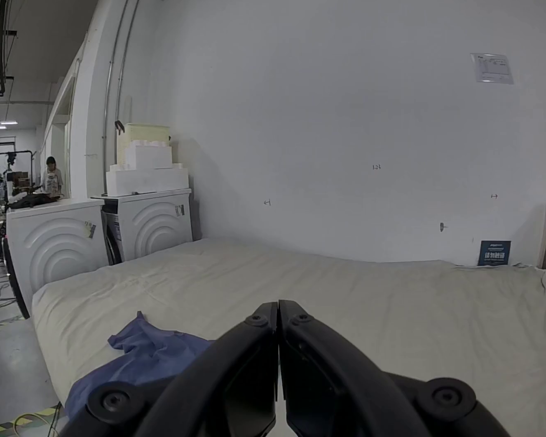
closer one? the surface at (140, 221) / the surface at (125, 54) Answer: surface at (140, 221)
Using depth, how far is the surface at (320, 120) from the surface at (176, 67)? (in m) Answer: 1.50
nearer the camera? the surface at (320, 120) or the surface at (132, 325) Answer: surface at (132, 325)
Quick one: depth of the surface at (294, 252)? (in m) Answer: 1.26
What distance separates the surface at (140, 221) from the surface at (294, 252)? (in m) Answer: 0.93
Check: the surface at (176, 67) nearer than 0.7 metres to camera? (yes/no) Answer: no
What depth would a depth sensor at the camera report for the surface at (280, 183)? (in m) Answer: 1.34
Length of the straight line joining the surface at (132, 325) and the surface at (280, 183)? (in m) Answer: 1.04
